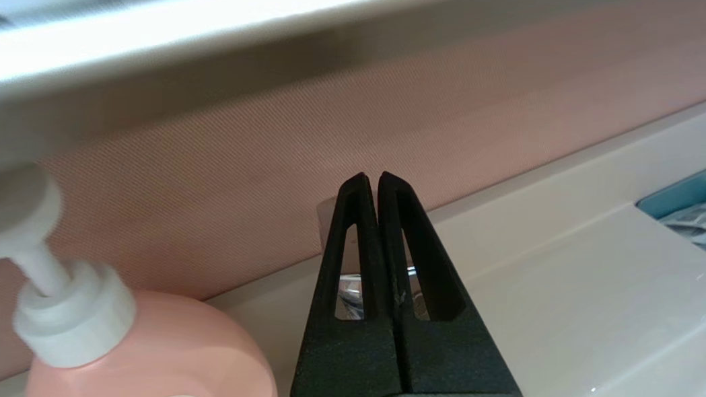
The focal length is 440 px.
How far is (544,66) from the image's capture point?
289mm

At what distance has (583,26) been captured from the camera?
28.3 cm

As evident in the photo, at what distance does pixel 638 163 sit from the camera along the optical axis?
1.234 ft

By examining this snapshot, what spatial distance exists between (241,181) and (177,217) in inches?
1.57

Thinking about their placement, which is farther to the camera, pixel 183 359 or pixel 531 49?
pixel 531 49

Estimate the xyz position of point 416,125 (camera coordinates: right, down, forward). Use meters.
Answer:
(0.039, -0.045, 0.274)

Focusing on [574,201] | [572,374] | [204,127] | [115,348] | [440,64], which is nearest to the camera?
[115,348]

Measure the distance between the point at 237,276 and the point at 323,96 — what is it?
12.6 cm

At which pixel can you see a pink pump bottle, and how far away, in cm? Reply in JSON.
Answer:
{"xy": [138, 363], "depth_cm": 16.9}

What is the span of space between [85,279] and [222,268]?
120 millimetres

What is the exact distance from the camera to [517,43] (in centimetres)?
26.9

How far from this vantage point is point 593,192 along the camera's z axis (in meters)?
0.373

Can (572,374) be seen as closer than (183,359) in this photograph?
No

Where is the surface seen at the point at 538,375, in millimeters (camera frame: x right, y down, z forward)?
(130, 124, 309)

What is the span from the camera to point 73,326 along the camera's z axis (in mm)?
147

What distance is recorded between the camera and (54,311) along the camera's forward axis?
0.472 feet

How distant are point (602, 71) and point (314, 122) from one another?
21.2cm

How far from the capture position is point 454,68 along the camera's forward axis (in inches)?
10.27
